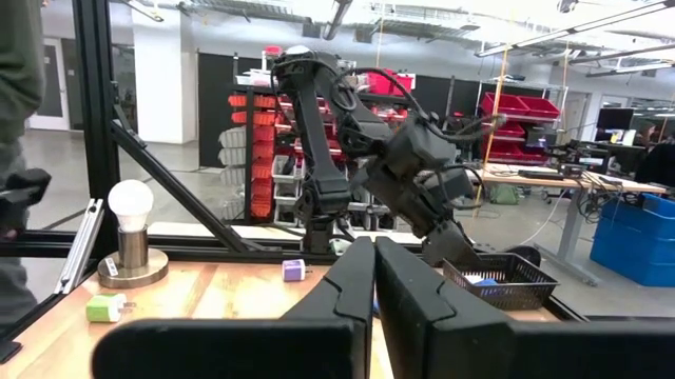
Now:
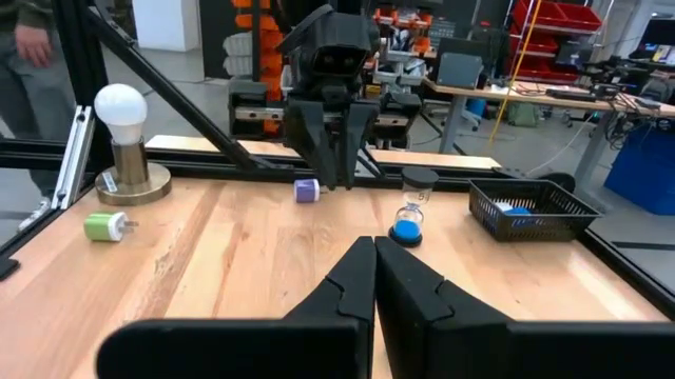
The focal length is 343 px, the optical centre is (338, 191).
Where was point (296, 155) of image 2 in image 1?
[285, 237]
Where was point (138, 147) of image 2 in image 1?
[141, 234]
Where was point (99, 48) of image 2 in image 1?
[117, 152]
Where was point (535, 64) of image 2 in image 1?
[508, 147]
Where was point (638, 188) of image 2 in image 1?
[622, 260]
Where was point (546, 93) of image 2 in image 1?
[519, 173]
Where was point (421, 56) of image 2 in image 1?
hidden
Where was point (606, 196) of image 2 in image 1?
[594, 269]
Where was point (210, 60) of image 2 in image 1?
[205, 151]
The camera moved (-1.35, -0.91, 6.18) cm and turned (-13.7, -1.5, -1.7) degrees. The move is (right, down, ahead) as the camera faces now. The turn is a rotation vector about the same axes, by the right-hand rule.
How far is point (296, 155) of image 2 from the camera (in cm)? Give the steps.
In image 1: (285, 237)
Lens distortion: small
With the camera's turn undone = (285, 237) rotated by (13.7, 1.5, 1.7) degrees = (294, 153)
Disparity in x = 294 - 296 = -2 px, too small to triangulate
Depth by eye ≈ 64.9 cm
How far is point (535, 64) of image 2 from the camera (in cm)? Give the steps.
In image 1: (508, 147)
Lens distortion: small
With the camera's turn undone = (508, 147) rotated by (13.7, 1.5, 1.7) degrees = (533, 64)
Disparity in x = 533 - 535 = -2 px, too small to triangulate
Depth by eye ≈ 433.9 cm
